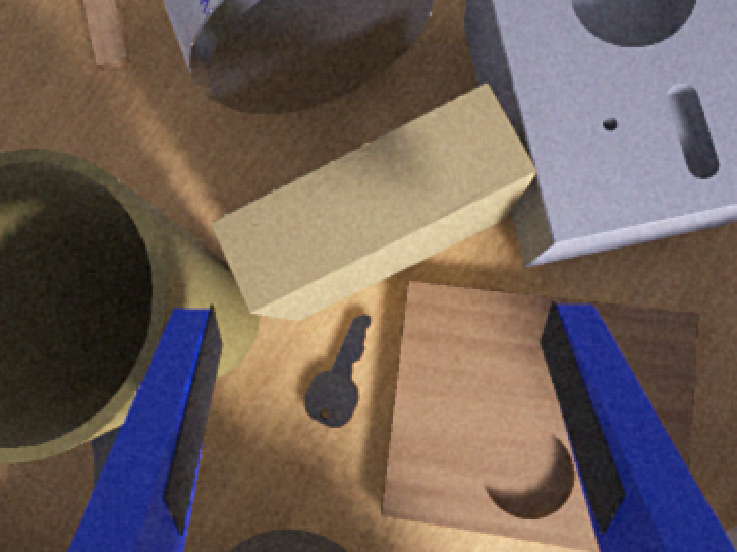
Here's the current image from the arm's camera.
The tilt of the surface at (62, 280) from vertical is 6°.
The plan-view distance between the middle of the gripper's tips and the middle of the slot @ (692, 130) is 10.0 centimeters.
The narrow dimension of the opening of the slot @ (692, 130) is 0.8 centimeters.
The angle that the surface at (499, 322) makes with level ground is 0°.
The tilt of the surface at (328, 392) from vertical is 90°.
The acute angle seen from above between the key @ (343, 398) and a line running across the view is 66°.
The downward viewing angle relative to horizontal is 82°.
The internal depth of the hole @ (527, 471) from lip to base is 0.6 centimeters.
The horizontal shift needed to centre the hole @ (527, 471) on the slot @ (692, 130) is 11.0 centimeters.
